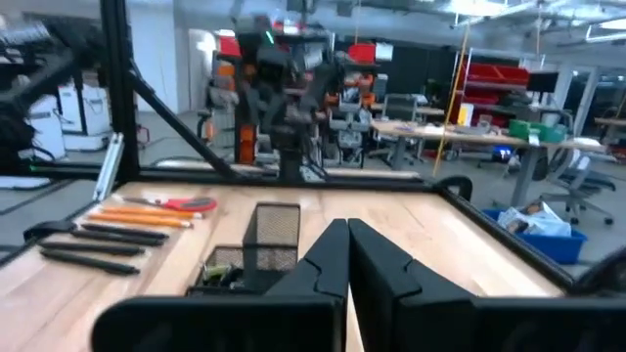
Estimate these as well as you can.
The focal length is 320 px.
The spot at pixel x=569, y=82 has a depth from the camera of 438 centimeters.
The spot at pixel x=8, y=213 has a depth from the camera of 208 centimeters.
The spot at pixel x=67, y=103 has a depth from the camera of 319 centimeters.
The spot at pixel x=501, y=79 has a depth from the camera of 357 centimeters.
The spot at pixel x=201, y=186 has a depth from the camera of 69 centimeters.
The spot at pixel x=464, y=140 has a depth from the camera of 236 centimeters.
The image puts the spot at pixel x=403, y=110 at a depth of 359 centimeters.
